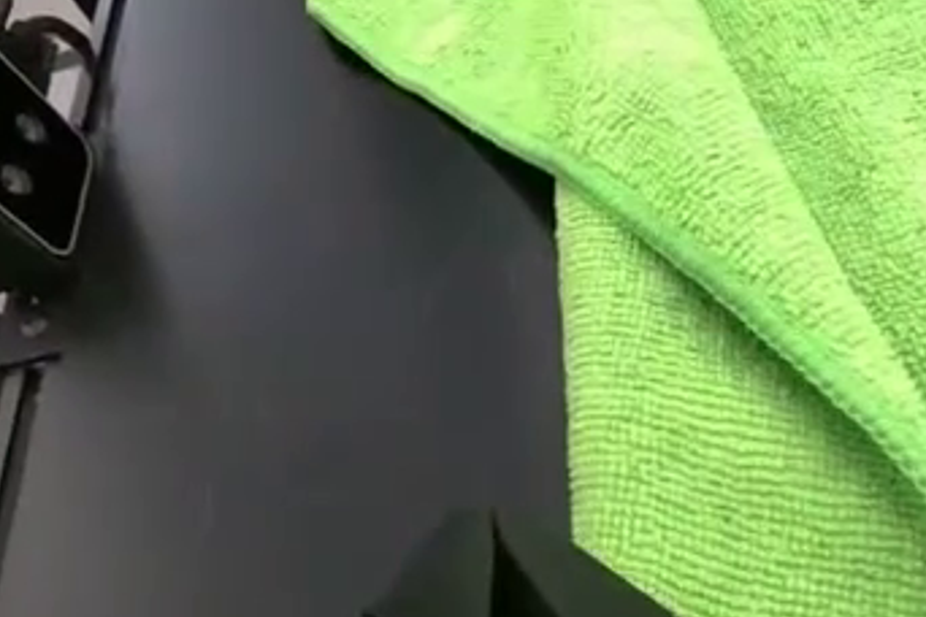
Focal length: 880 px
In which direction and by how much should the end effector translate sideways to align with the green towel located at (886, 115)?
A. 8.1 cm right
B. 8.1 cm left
A. 8.1 cm right
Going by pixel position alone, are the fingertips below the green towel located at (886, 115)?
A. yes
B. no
A. yes
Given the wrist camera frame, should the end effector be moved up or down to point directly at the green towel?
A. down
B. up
B. up
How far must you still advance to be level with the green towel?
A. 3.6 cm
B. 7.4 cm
B. 7.4 cm
